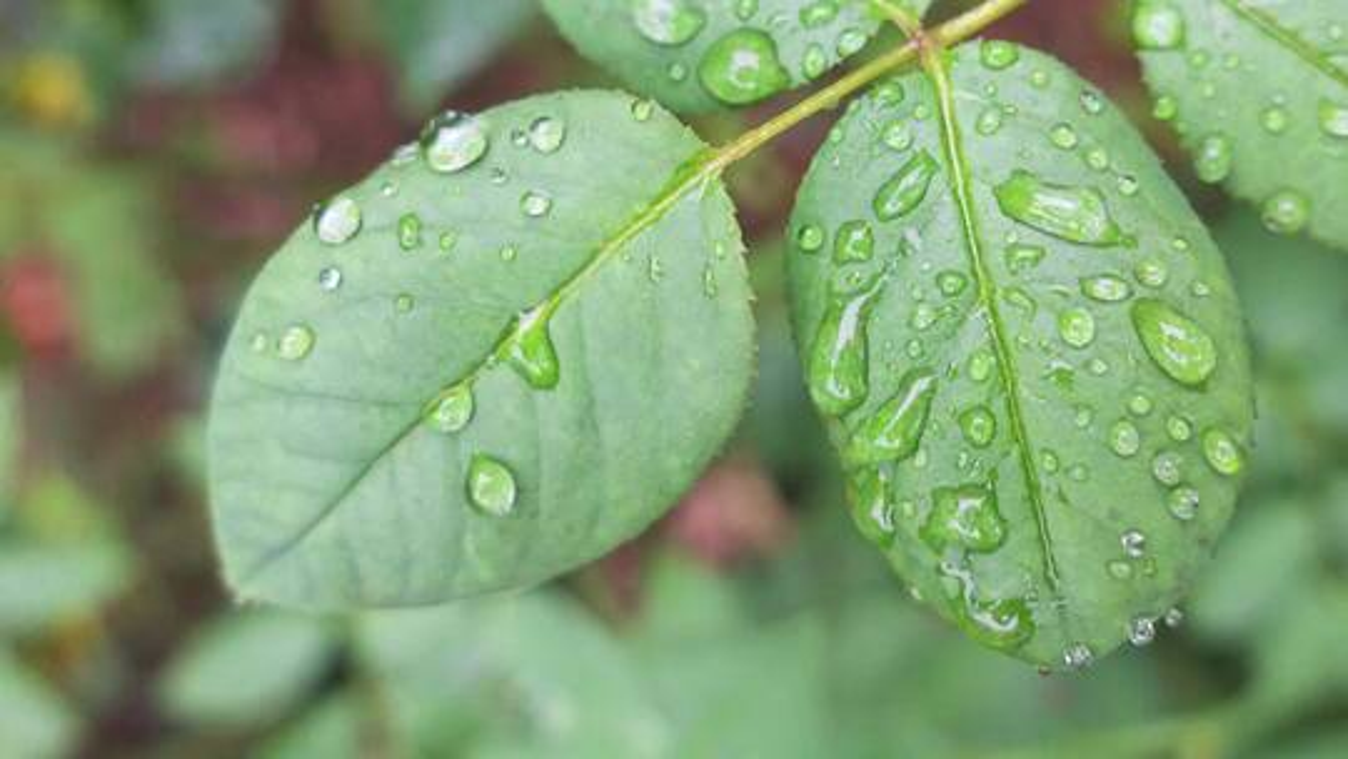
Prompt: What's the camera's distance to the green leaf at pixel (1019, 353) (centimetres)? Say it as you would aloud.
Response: Seventeen centimetres.

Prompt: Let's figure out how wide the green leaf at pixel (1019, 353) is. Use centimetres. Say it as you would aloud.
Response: Three centimetres.

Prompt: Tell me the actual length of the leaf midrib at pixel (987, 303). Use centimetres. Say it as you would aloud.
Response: Four centimetres.

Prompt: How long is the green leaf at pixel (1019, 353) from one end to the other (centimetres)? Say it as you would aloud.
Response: Four centimetres.

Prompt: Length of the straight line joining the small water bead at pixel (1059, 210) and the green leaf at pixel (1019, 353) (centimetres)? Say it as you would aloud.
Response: One centimetre.

